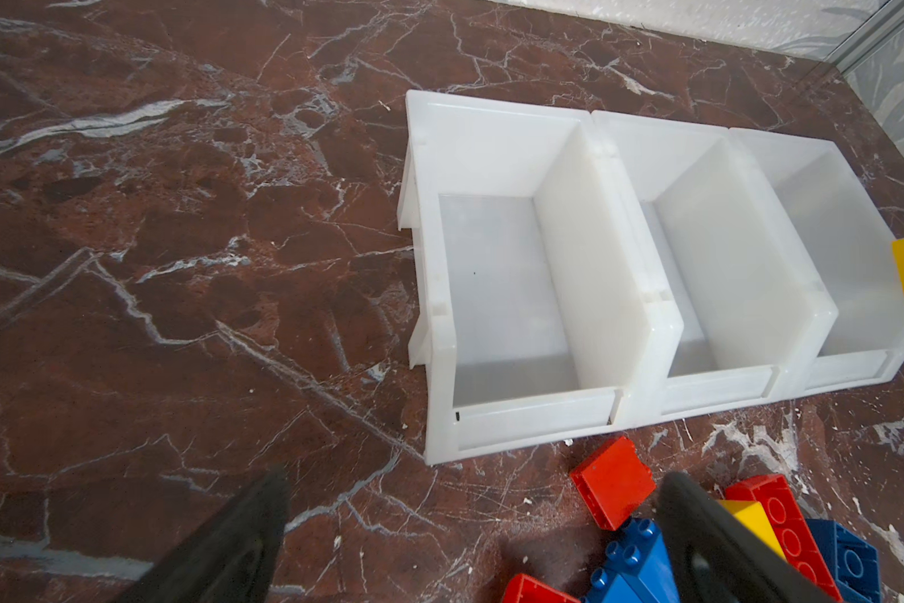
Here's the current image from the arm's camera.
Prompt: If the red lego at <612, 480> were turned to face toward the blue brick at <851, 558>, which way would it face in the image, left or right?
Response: right

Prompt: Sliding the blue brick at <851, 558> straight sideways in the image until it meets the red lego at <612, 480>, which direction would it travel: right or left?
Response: left

